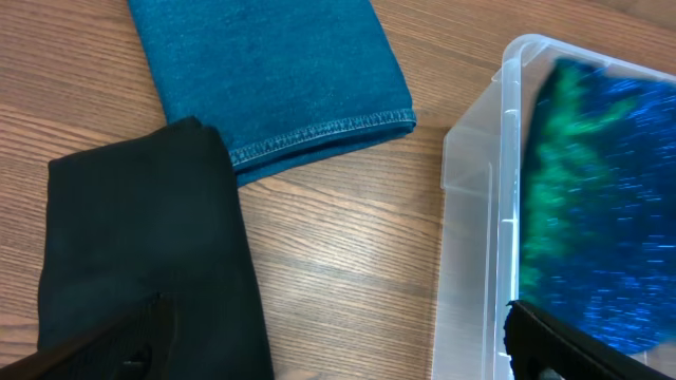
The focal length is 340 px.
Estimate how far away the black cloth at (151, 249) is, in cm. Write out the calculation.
Real size ≈ 14.4 cm
Edges: (45, 249), (248, 249)
Apparent size = 248 − 45 = 203 px
Depth = focal length × real size / apparent size = 340 × 14.4 / 203 = 24.1 cm
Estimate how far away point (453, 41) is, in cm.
42.1
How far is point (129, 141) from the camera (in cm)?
25.3
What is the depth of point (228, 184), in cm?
26.5
